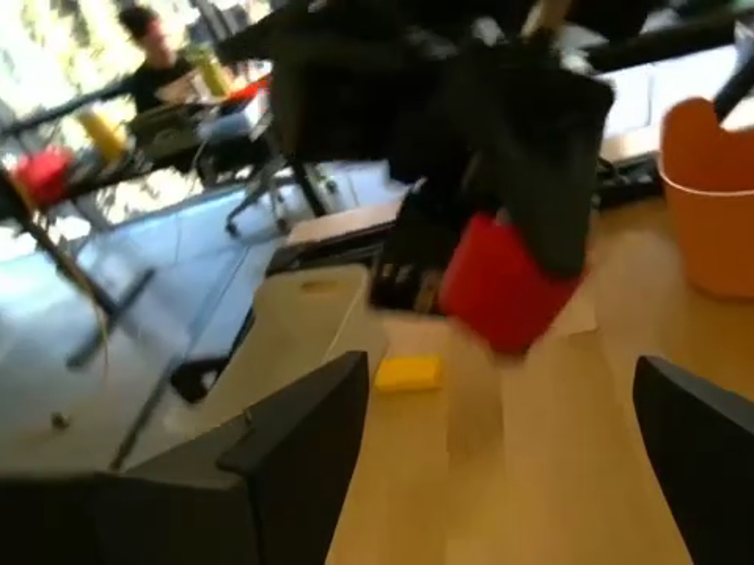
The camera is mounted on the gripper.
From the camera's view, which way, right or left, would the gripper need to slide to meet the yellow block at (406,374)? Left.
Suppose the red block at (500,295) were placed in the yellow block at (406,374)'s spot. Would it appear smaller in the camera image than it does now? Yes.
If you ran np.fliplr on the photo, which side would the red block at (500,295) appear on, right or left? Left.
